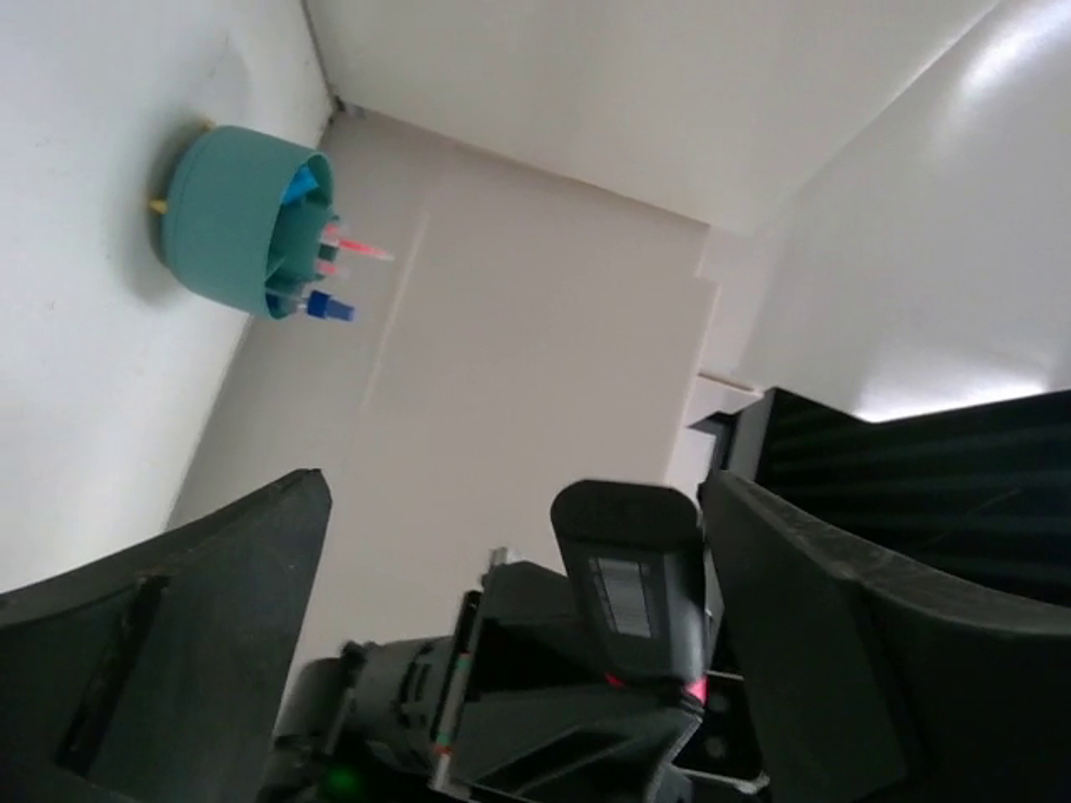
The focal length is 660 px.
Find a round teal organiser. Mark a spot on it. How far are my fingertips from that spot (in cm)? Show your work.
Where the fingertips would meet: at (514, 482), depth ~ 14.9 cm
Round teal organiser: at (240, 246), depth ~ 49.2 cm
Forward = object depth - fingertip depth = 49.2 - 14.9 = 34.3 cm
Right of the fingertips ~ -22.1 cm
Down from the fingertips ~ -14.0 cm
Straight-line distance = sqrt(forward**2 + right**2 + down**2) = sqrt(34.3**2 + (-22.1)**2 + (-14.0)**2) = 43.1 cm
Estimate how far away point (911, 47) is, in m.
0.526
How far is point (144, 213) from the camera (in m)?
0.488
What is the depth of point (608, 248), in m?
0.884
